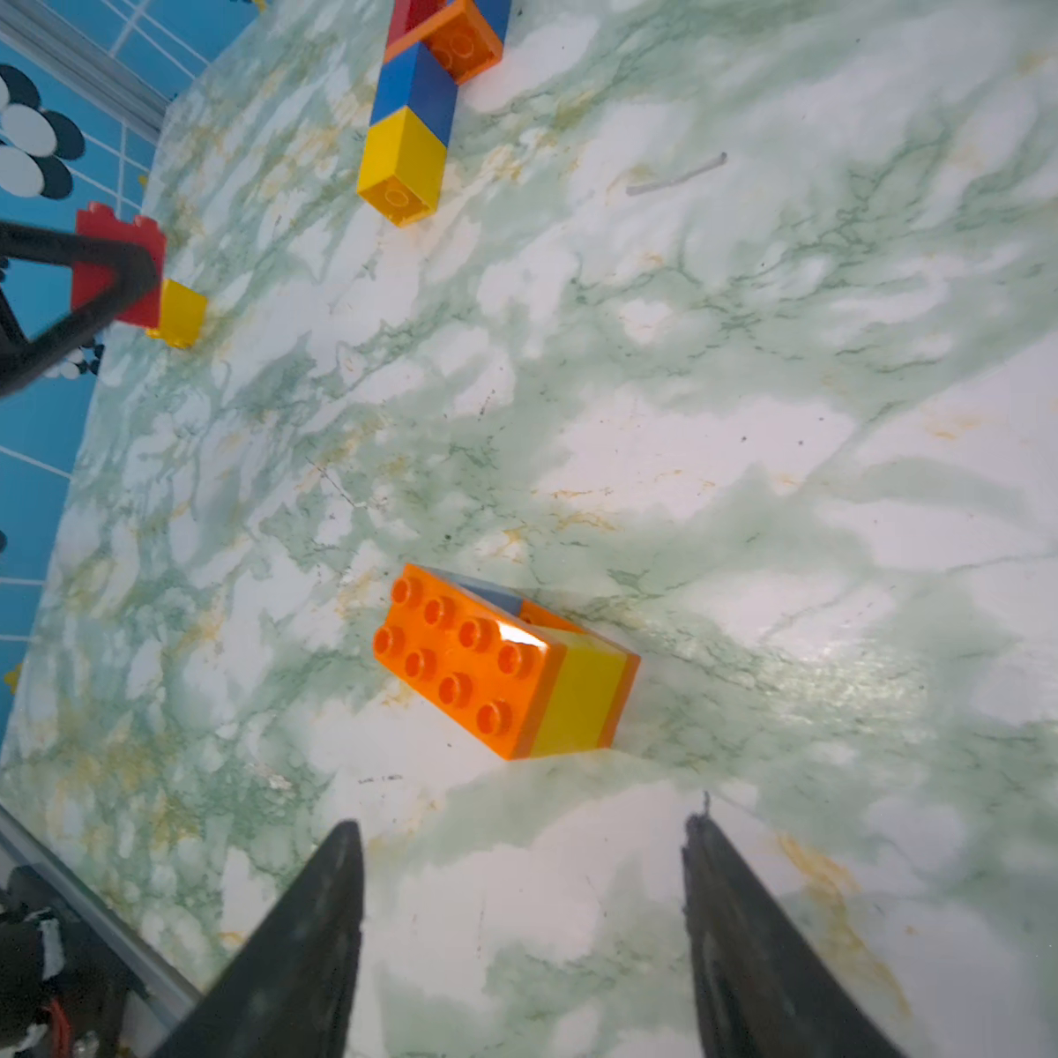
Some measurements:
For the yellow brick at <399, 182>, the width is 42mm.
